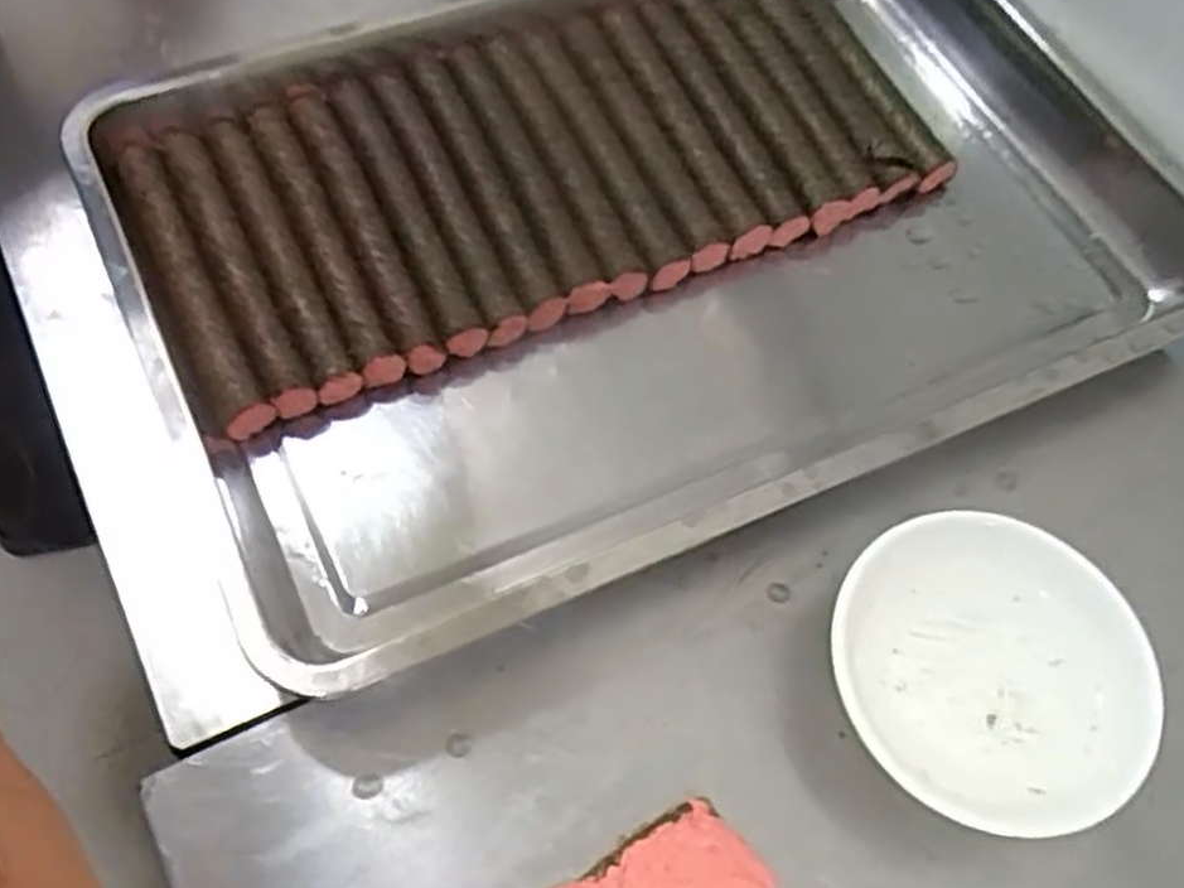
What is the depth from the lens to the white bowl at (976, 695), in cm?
45.8
